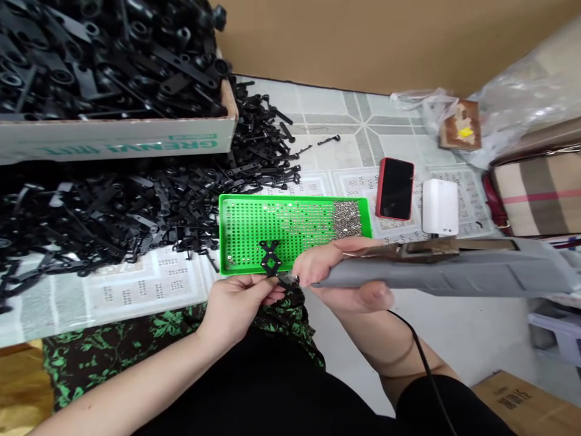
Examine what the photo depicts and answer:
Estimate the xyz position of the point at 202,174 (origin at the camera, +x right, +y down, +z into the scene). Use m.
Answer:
(-0.107, -0.069, 0.223)

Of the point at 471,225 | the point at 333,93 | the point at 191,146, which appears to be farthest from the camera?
the point at 471,225

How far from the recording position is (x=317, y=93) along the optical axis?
1.248 feet

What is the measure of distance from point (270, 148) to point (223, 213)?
6.37 inches

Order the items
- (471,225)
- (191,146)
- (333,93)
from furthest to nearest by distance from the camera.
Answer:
(471,225)
(333,93)
(191,146)

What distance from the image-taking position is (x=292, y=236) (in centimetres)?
30.7

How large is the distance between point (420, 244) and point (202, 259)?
0.867ft

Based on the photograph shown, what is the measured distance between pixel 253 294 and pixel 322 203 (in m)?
0.22

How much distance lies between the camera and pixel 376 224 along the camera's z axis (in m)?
0.38

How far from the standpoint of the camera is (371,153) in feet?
1.32

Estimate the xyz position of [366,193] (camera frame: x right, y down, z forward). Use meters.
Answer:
(0.147, -0.063, 0.381)

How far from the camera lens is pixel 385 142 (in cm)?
41.9

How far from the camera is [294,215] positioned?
1.035 feet

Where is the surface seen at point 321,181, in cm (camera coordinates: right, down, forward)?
(5.6, -8.9, 35.5)

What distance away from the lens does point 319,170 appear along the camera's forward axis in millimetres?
358

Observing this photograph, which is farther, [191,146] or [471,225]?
[471,225]

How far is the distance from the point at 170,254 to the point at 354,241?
251 mm

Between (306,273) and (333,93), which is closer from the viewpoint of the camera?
(306,273)

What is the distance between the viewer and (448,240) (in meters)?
0.12

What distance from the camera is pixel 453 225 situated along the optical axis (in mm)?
402

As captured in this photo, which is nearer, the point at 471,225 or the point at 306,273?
the point at 306,273

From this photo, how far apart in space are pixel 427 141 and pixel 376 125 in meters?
0.14

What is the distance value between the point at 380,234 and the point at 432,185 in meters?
0.17
